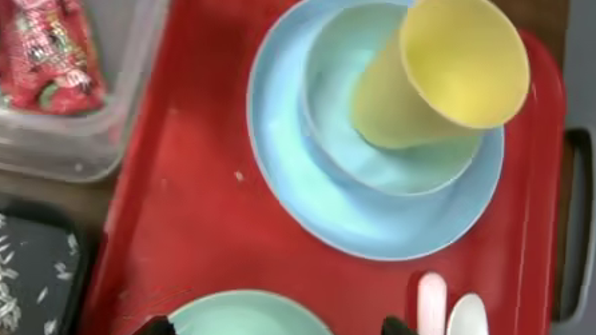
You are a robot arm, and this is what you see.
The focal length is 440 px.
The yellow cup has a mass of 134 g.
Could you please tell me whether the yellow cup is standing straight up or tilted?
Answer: The yellow cup is tilted.
How far into the scene is the spot at (40,38), counting from the camera (cm)?
Answer: around 24.1 centimetres
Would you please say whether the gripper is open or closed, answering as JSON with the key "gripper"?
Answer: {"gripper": "open"}
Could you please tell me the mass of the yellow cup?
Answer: The yellow cup has a mass of 134 g.
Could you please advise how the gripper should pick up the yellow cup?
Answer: Grasp it gently by the rim or sides and lift it slowly so that the dishes beneath it aren't disturbed.
